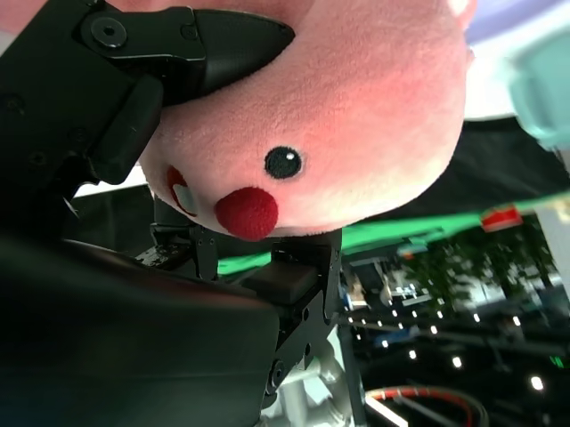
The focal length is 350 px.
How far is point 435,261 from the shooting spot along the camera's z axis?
404.9cm

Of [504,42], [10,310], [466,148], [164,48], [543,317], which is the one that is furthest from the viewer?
[543,317]

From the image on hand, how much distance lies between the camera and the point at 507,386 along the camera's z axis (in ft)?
12.80

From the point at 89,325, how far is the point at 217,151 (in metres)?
0.04

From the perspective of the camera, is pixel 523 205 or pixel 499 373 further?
pixel 499 373

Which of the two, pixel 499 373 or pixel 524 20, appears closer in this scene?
pixel 524 20

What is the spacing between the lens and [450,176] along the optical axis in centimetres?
82.4

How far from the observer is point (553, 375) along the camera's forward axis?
11.969ft

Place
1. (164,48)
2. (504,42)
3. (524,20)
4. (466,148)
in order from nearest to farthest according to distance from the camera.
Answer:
(164,48) → (524,20) → (504,42) → (466,148)

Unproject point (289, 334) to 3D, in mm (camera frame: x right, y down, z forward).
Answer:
(1, 36, 106)

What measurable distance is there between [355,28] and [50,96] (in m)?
0.07

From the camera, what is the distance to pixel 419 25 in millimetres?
85

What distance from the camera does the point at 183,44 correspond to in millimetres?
73

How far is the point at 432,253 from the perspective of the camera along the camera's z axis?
404.2 cm

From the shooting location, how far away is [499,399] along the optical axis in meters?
3.90

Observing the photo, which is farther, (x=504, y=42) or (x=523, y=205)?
(x=523, y=205)

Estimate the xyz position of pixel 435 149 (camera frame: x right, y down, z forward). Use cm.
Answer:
(4.1, -1.8, 9.6)

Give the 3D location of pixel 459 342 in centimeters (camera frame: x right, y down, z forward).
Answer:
(209.2, 154.8, 424.4)

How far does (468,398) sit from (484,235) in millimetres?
1873

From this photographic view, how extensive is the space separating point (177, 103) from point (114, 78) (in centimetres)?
1.8

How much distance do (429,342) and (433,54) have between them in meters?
4.78

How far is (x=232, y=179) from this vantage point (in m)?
0.08

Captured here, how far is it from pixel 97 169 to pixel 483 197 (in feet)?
3.06
